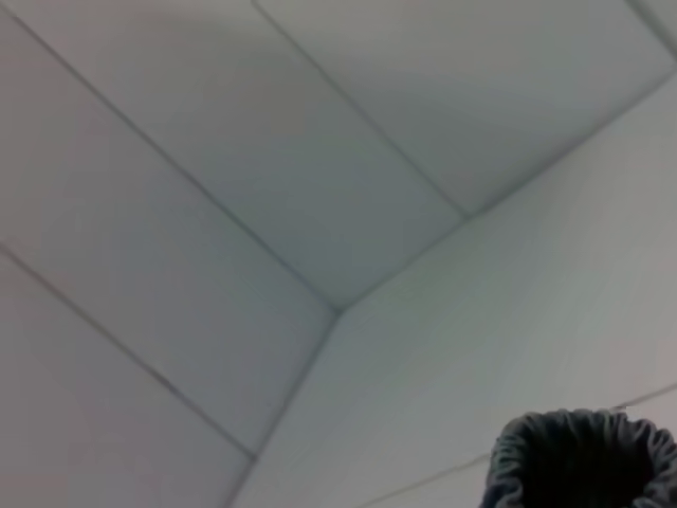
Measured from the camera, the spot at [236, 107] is 1112 mm away.
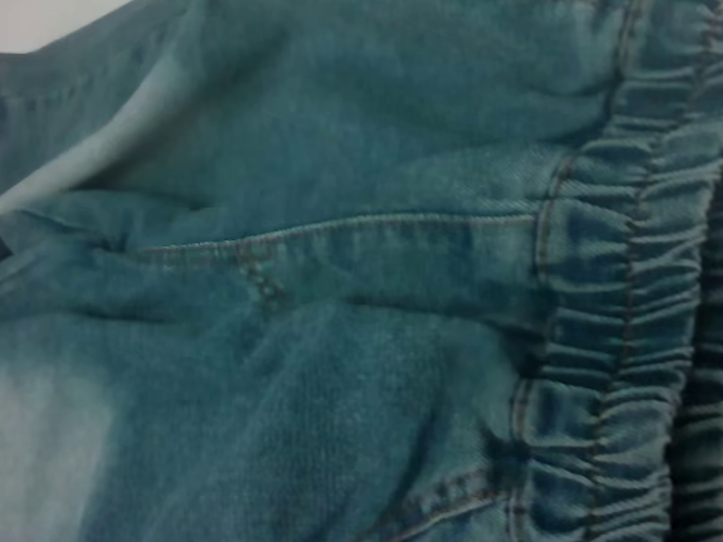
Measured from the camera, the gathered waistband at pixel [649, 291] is 241 mm away.
